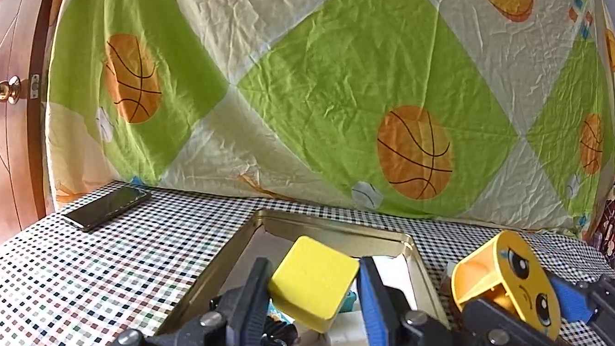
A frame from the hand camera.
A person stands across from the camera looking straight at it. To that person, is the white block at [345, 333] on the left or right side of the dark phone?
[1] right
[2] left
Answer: [2] left
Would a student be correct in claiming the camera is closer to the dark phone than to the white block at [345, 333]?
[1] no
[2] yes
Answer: [1] no
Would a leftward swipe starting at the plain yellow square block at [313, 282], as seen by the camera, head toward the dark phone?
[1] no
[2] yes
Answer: [2] yes
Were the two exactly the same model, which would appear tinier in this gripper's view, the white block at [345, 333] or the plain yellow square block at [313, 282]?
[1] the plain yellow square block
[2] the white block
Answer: [2] the white block
